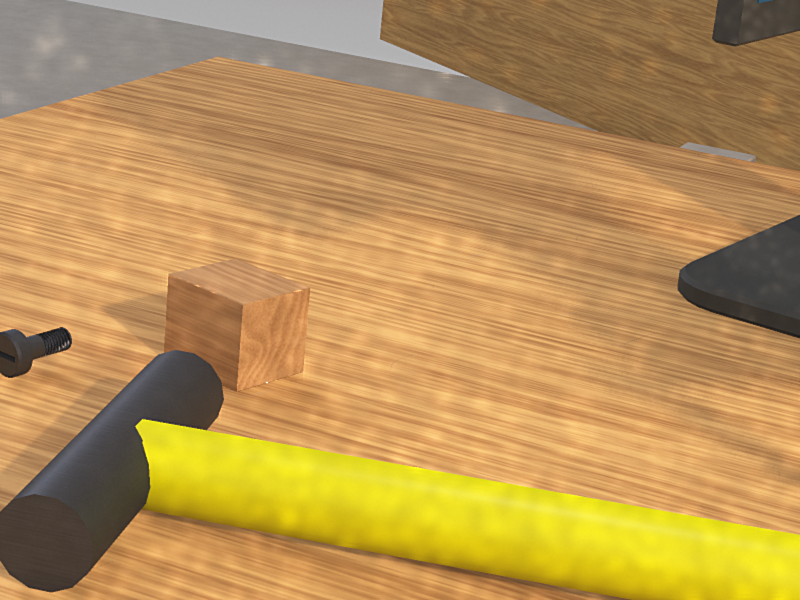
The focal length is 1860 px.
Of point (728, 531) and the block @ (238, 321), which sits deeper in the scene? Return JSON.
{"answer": "block @ (238, 321)"}
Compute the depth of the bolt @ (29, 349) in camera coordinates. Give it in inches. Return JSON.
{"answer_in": 23.4}
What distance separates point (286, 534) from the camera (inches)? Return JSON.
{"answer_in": 19.8}
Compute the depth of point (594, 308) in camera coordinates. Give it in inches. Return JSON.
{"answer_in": 28.4}
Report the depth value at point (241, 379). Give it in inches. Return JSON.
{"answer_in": 23.9}
